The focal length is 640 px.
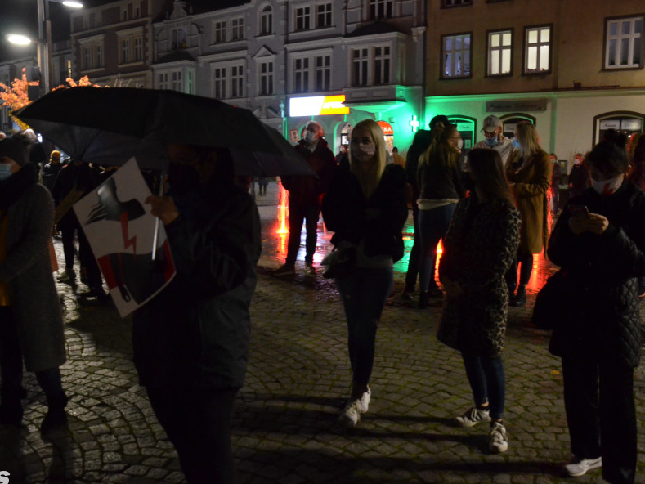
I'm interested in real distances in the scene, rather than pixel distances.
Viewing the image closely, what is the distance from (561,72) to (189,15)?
2610 centimetres

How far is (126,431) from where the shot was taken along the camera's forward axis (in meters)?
4.24

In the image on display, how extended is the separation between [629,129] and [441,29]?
395 inches

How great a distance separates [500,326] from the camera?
13.0 feet

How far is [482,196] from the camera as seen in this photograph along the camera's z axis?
3945 mm

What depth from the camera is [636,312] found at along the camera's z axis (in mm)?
3452

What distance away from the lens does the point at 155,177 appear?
3.00 meters

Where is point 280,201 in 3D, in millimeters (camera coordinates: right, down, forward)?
(-1319, -1277, 20290)

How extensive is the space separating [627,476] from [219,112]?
2.74 metres

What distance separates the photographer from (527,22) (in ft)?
97.3

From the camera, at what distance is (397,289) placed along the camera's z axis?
8608mm

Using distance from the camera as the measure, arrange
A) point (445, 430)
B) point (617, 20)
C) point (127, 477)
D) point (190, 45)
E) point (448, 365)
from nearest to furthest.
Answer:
1. point (127, 477)
2. point (445, 430)
3. point (448, 365)
4. point (617, 20)
5. point (190, 45)

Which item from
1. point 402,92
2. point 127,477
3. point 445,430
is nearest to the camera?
point 127,477

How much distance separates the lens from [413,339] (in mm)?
6289

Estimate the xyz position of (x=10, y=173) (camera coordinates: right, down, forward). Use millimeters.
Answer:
(-2024, -442, 4114)

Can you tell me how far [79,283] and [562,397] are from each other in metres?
6.72

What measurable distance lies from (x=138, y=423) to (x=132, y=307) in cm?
239

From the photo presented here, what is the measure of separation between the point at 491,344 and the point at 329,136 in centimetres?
3442

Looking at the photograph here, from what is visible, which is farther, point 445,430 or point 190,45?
point 190,45

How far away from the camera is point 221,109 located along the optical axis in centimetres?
242

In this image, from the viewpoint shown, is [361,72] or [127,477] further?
[361,72]

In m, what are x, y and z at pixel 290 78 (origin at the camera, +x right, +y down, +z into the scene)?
(-1.94, -9.93, 38.90)

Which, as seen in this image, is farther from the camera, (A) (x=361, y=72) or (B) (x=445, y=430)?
(A) (x=361, y=72)
